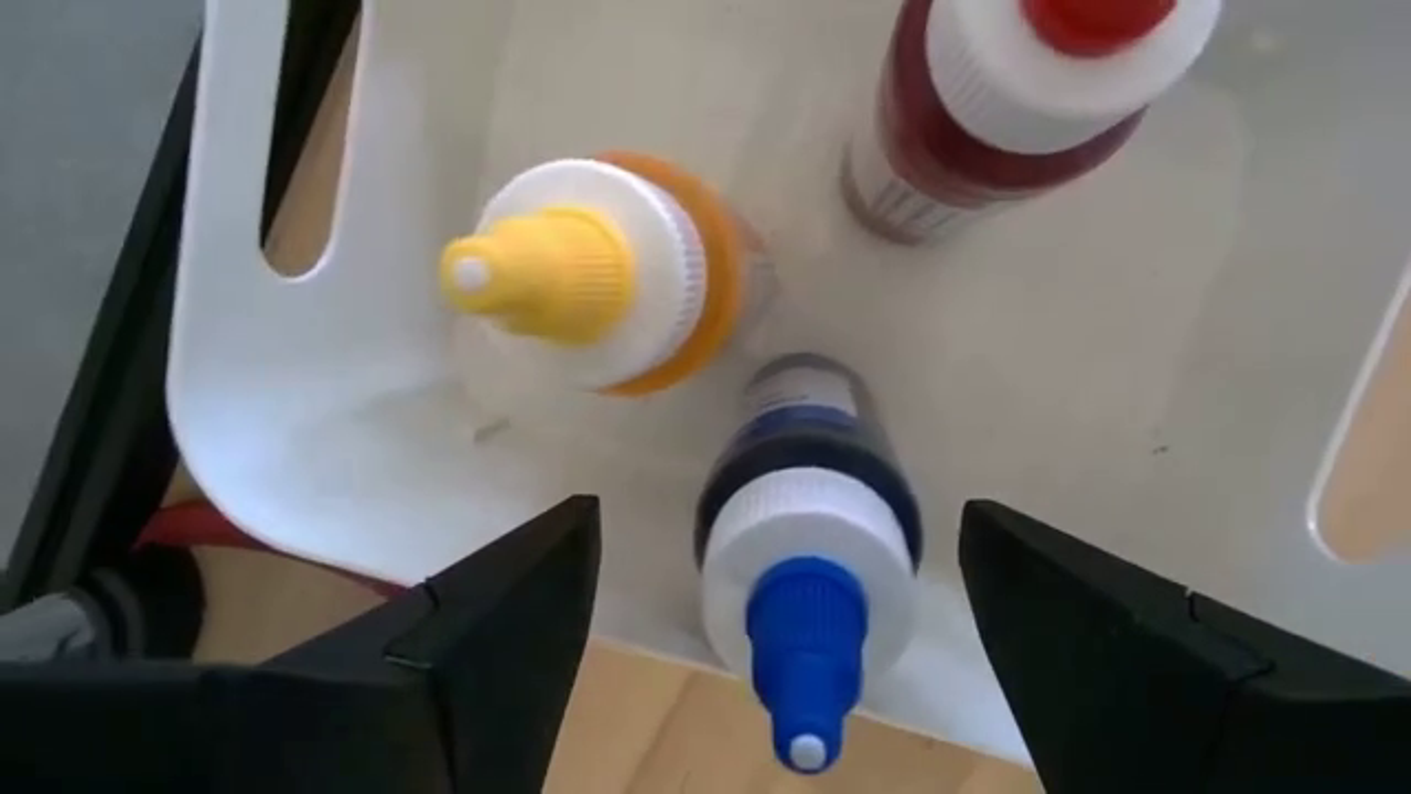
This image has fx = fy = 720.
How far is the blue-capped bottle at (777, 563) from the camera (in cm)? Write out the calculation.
Real size ≈ 2.7 cm
Endpoints: (699, 563), (918, 563)
Size in the image = 918 − 699 = 219 px
Depth = focal length × real size / size in the image = 720 × 2.7 / 219 = 8.9 cm
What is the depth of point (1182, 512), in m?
0.18
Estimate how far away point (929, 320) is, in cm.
17.5
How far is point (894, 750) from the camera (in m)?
0.20
